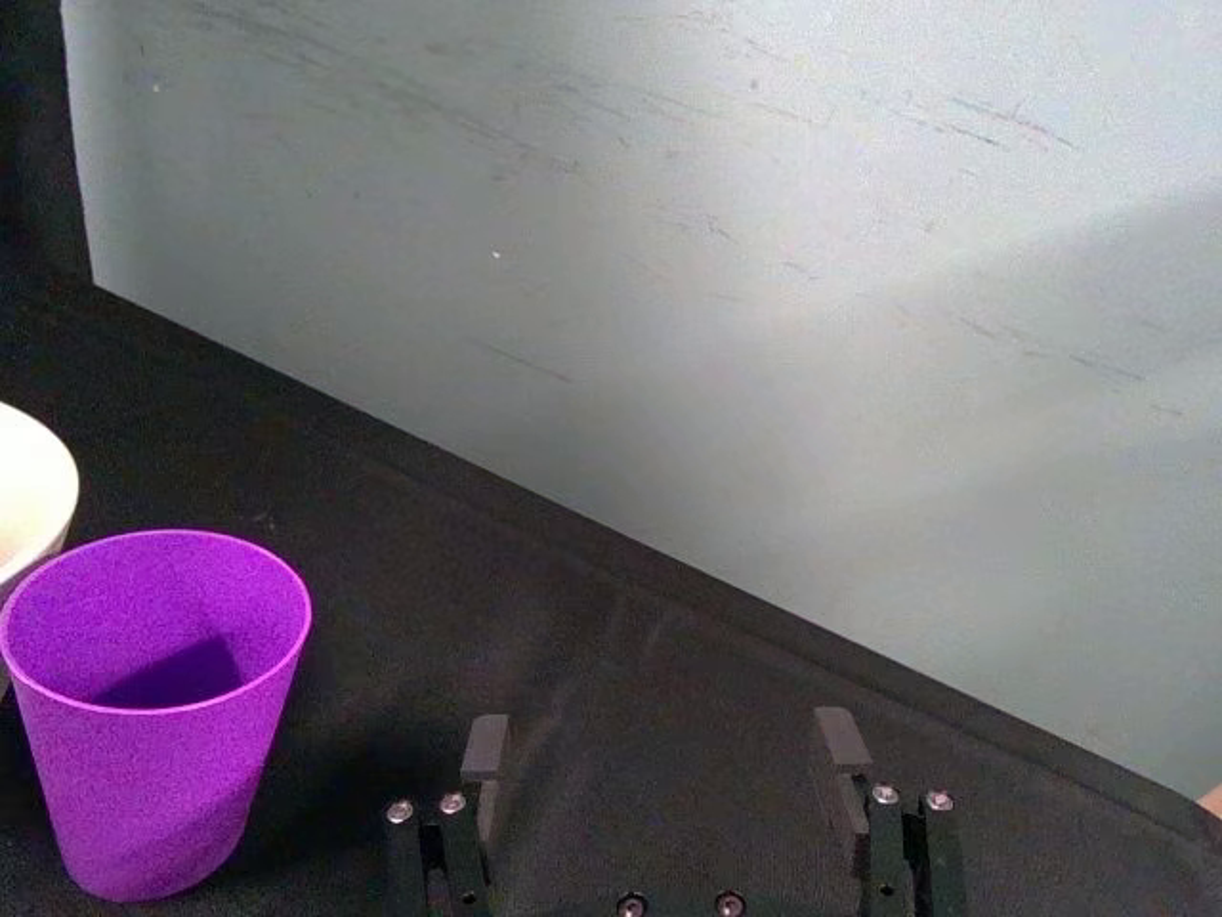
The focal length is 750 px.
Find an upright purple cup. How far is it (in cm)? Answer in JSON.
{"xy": [153, 715], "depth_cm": 15.2}
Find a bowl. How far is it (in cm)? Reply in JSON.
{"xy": [29, 497], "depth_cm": 22.8}
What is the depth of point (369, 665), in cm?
29.4
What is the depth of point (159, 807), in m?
0.170
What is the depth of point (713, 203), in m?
0.631
